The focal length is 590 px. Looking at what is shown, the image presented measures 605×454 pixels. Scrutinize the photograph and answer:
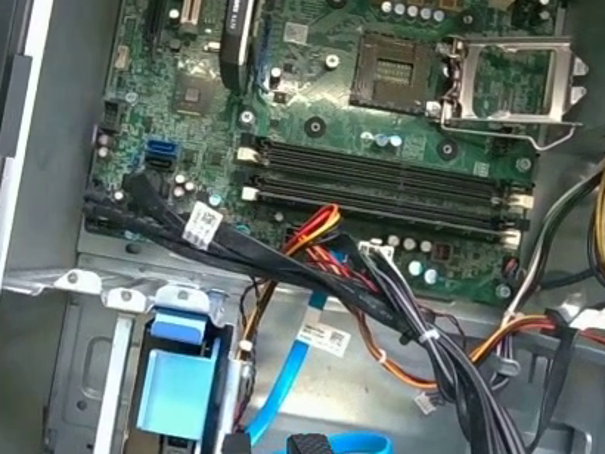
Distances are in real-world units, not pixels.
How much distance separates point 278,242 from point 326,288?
67 millimetres

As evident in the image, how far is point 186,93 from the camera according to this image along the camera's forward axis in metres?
0.327

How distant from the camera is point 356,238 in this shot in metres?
0.329

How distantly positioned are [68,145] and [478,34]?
0.233 meters

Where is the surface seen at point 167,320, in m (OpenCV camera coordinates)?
(-0.043, 0.030, 0.184)

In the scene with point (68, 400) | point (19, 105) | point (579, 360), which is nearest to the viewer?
point (19, 105)

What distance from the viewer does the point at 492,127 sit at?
1.114 feet

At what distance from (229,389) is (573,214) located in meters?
0.244

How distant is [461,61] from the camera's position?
1.108 feet

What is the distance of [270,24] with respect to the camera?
1.097ft

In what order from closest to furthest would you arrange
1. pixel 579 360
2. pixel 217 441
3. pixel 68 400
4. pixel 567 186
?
pixel 217 441, pixel 579 360, pixel 68 400, pixel 567 186

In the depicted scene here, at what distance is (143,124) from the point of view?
0.324 m

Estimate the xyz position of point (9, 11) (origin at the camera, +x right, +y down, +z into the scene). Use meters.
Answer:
(-0.088, -0.065, 0.167)

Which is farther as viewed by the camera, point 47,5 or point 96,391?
point 96,391

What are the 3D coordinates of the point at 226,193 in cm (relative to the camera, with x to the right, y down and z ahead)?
(-4.3, -1.9, 32.8)

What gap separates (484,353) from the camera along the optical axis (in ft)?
1.041

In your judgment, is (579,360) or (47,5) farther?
(579,360)

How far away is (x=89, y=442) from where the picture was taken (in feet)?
1.072

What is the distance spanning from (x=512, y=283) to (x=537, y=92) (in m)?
0.108

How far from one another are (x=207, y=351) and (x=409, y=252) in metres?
0.165

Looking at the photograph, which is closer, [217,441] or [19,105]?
[19,105]

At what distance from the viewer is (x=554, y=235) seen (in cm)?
34.2

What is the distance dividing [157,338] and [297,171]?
15.8 centimetres
